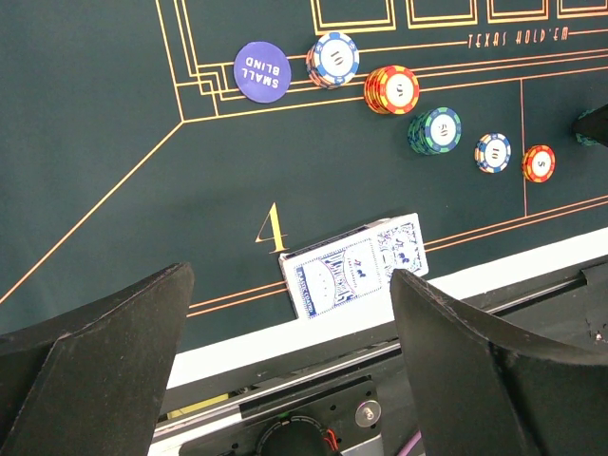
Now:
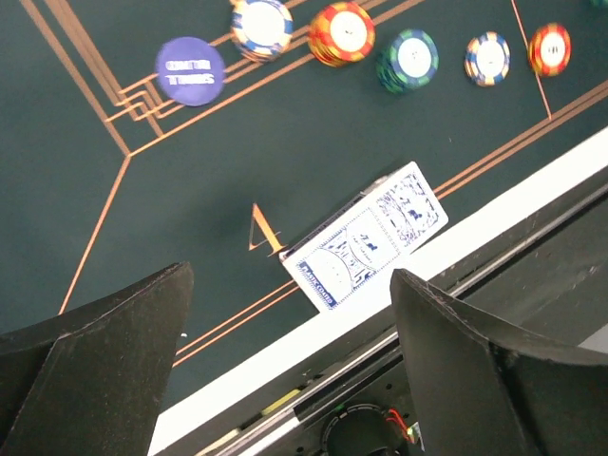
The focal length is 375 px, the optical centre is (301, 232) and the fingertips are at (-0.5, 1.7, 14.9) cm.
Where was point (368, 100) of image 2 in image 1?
[393, 149]
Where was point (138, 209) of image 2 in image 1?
[171, 171]
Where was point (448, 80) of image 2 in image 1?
[460, 157]
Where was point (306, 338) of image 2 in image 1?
[276, 339]
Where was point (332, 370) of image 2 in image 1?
[284, 380]
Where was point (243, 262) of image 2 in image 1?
[246, 251]
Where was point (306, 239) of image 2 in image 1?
[308, 249]
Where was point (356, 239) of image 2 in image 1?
[350, 262]
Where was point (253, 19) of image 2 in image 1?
[330, 51]
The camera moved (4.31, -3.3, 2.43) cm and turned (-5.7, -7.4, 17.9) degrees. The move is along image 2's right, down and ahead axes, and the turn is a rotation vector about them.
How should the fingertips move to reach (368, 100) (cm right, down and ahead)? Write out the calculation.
In image 1: (393, 149)
Lens distortion: small
With the camera's turn undone = (393, 149) rotated by (5.7, 7.4, -17.9) degrees = (411, 71)
Parallax in x = 411 − 368 = 43 px
Pixels from centre = 411 − 301 = 110 px
Depth = (focal length × move right − pixels from centre × move ahead) / parallax = (375 × 4.31 − 110 × 2.43) / 43 = (1616.25 − 267.3) / 43 = 1348.95 / 43 = 31.4 cm
Right of the camera = (x − centre x) × depth / focal length = (368 − 301) × 31.4 / 375 = 5.6 cm
Down from the camera = (y − centre y) × depth / focal length = (100 − 232) × 31.4 / 375 = -11.1 cm
Offset = (right, down, depth) − fingertips = (5.6, -11.1, 31.4) − (-0.5, 1.7, 14.9) = (6.1, -12.8, 16.5) cm
Would the fingertips close on that exact spot? no
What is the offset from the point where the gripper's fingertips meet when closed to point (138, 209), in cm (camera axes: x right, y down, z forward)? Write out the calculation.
In image 1: (171, 171)
Lens distortion: small
With the camera's turn undone = (171, 171) rotated by (5.7, 7.4, -17.9) degrees = (203, 171)
Parallax in x = 203 − 138 = 65 px
Pixels from centre = 203 − 301 = -98 px
Depth = (focal length × move right − pixels from centre × move ahead) / parallax = (375 × 4.31 − (-98) × 2.43) / 65 = (1616.25 − (-238.14)) / 65 = 1854.39 / 65 = 28.5 cm
Right of the camera ≈ -12.6 cm
Down from the camera ≈ -1.7 cm
Offset = (right, down, depth) − fingertips = (-12.6, -1.7, 28.5) − (-0.5, 1.7, 14.9) = (-12.1, -3.4, 13.6) cm
Would the fingertips close on that exact spot? no
